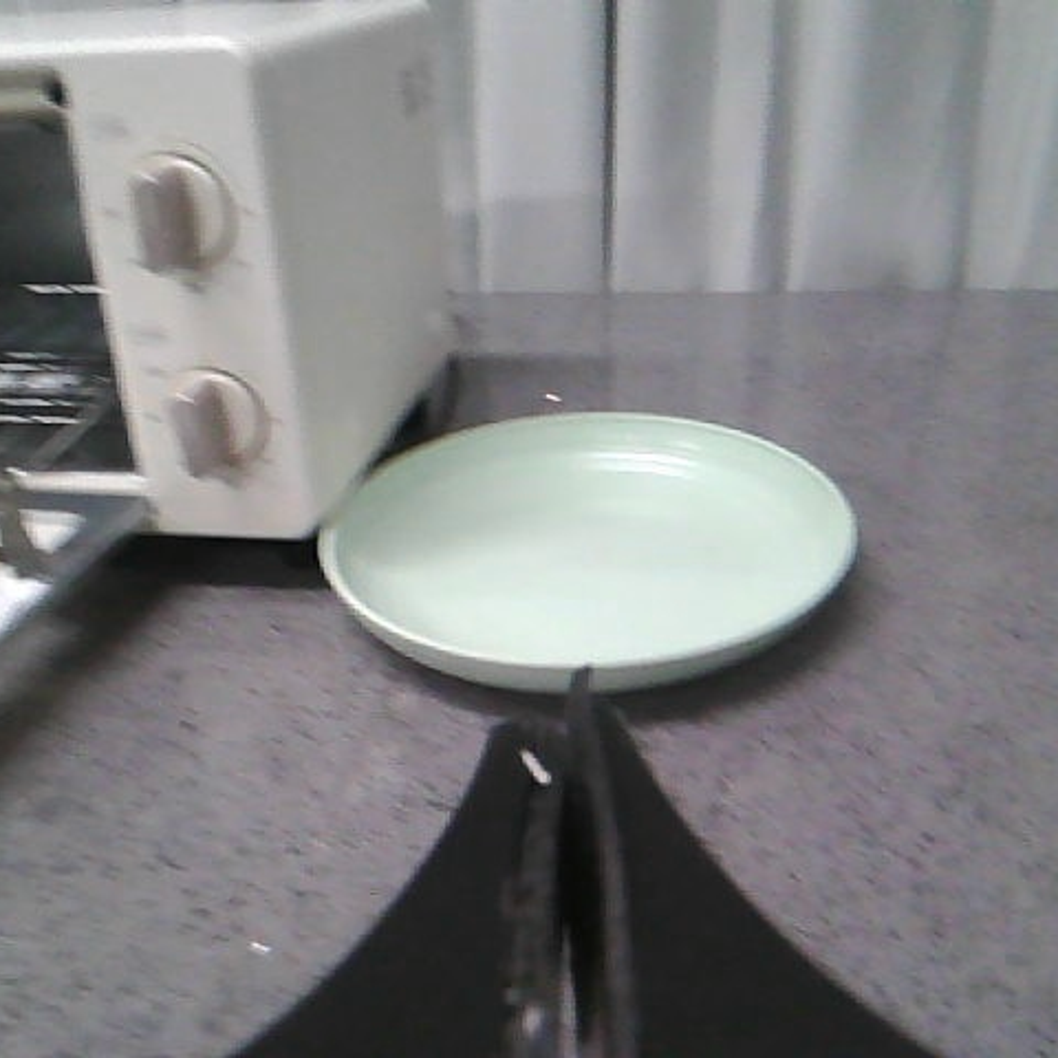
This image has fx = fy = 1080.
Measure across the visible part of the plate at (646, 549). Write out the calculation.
True size ≈ 19.0 cm
Edge pixels: (321, 559), (856, 543)
Size in pixels = √((856 − 321)² + (559 − 543)²) = 535 px
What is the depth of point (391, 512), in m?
0.441
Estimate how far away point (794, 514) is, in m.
0.427
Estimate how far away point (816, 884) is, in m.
0.283
